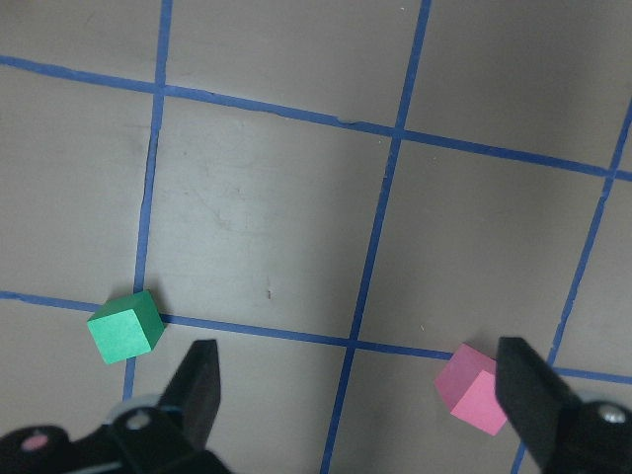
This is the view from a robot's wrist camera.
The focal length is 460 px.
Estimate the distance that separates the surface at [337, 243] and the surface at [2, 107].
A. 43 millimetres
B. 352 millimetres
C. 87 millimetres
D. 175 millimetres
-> B
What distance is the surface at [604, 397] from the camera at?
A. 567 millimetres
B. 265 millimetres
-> A
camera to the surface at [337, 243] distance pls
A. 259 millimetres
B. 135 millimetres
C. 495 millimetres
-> C
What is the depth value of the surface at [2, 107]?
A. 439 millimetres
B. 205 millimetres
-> A
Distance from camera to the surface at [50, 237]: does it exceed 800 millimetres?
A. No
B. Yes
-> A
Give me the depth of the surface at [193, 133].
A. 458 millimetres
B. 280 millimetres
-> A
